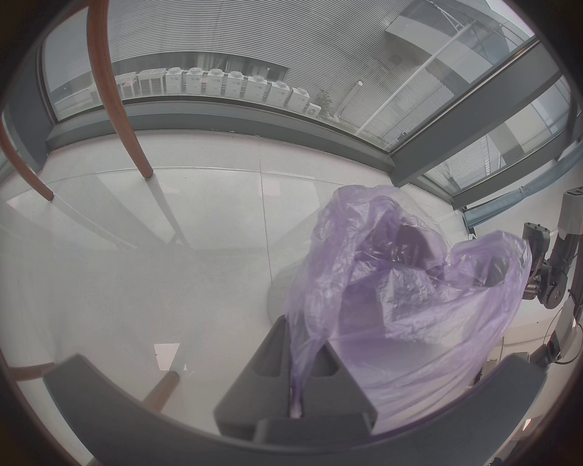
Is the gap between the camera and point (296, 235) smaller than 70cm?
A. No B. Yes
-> B
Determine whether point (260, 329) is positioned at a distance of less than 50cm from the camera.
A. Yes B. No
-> A
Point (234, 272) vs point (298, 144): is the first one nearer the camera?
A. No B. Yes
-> B
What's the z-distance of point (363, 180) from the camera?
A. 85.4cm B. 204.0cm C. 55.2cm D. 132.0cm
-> C
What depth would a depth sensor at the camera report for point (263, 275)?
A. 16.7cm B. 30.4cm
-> B
